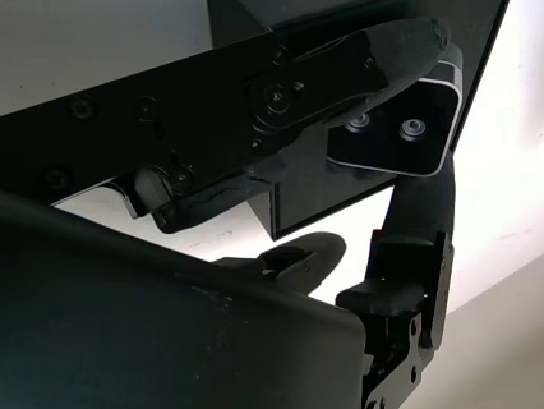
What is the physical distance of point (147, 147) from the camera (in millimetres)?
81

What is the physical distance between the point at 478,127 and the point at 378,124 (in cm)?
17.4

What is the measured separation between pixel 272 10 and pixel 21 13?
58 mm

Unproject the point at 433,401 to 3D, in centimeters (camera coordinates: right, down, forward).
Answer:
(27.9, 34.1, 85.0)

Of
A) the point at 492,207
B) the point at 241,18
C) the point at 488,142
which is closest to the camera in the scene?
the point at 241,18

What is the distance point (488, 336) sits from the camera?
2.891 ft

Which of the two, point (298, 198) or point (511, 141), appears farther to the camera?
point (511, 141)

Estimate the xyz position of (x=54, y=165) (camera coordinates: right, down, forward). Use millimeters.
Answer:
(-31, -6, 75)

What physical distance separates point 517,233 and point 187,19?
51.7 centimetres

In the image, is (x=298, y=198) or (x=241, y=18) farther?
(x=298, y=198)

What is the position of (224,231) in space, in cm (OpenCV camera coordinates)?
(-2.1, 1.2, 23.5)

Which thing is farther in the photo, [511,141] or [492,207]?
[492,207]

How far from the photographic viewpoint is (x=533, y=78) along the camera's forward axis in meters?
0.275

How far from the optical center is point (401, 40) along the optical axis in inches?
4.19

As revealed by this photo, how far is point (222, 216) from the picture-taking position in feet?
0.738

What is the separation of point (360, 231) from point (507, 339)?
0.725 metres

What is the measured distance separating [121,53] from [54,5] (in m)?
0.021

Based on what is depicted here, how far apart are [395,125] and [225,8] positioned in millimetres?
56

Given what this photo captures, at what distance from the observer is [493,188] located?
386 mm

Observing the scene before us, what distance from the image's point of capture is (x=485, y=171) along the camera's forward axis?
349 millimetres

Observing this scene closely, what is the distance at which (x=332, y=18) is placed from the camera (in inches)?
4.65

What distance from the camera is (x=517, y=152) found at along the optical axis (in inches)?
13.86

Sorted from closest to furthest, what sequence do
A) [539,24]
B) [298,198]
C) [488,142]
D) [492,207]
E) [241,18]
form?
[241,18] < [298,198] < [539,24] < [488,142] < [492,207]
